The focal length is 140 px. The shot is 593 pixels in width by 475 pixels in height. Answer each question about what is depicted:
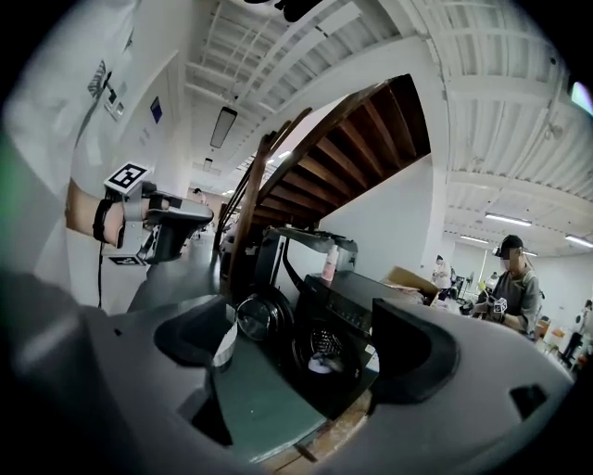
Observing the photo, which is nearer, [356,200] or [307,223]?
[356,200]

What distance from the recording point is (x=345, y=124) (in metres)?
1.057

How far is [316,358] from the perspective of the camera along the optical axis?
0.706m

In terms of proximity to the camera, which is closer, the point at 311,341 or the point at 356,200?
the point at 311,341

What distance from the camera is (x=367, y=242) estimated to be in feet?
6.218

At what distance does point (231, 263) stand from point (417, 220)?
2622 millimetres

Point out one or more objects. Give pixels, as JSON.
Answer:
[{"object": "pale garment", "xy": [319, 363]}]

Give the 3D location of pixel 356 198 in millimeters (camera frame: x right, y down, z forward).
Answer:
(920, -548, 2093)

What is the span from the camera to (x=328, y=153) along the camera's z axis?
4.265 feet

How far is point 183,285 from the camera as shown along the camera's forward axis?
1.513 metres

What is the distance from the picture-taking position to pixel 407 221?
1546 mm

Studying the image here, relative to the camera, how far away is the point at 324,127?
3.516 feet

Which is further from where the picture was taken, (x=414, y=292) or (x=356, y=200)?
(x=356, y=200)

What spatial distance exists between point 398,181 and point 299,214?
1.618 metres

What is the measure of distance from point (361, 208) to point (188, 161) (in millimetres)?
4378

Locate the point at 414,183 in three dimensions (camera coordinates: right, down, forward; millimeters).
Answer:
(1562, -675, 1494)

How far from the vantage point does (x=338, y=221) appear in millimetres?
2296

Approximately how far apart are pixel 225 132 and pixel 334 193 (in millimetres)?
1886
